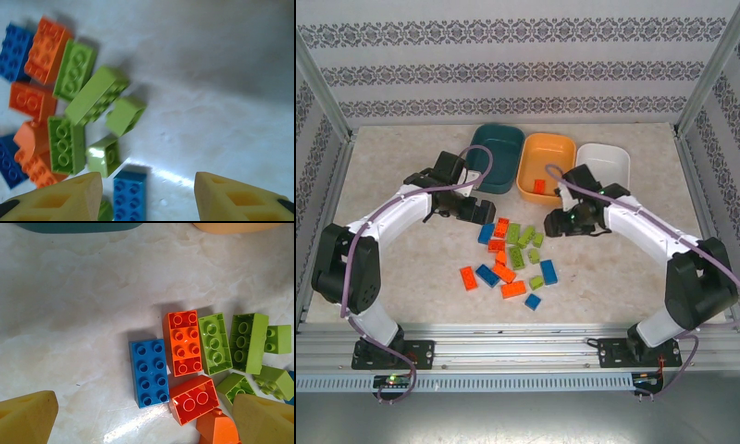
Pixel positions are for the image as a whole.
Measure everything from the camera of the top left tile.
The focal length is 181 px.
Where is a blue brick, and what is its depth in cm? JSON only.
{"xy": [130, 193], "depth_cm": 18.1}
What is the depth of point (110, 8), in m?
0.183
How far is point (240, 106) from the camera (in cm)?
16.2
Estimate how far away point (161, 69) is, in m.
0.177
